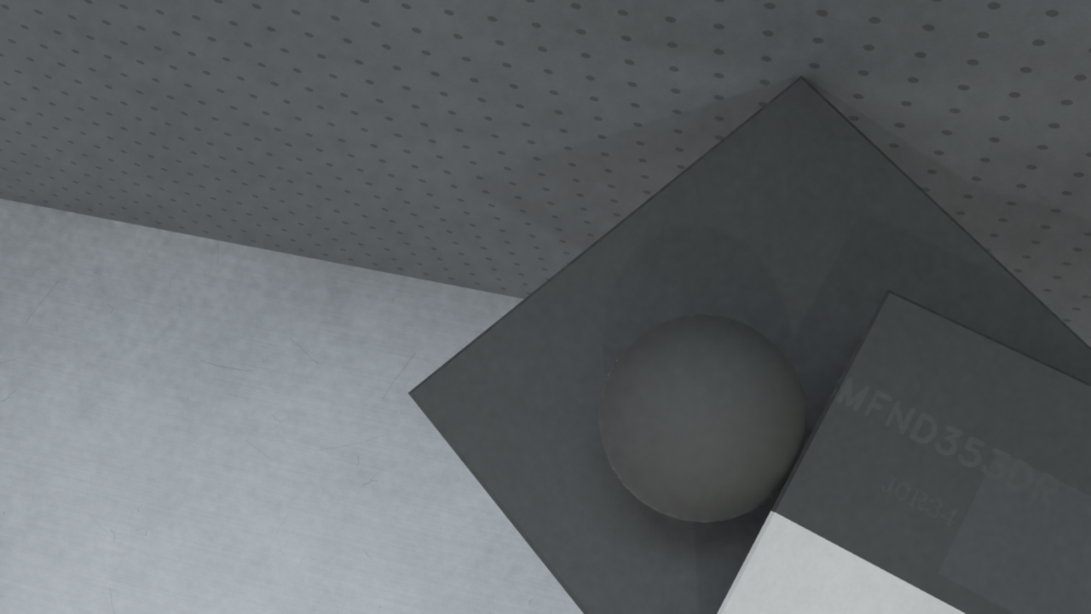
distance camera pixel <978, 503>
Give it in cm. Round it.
About 22 centimeters
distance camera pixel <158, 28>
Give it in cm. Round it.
About 35 centimeters
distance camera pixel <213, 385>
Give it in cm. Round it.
About 51 centimeters
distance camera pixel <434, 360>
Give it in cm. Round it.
About 50 centimeters
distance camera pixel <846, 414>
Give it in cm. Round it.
About 23 centimeters
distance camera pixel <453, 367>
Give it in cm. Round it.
About 27 centimeters
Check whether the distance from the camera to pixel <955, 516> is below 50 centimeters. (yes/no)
Yes
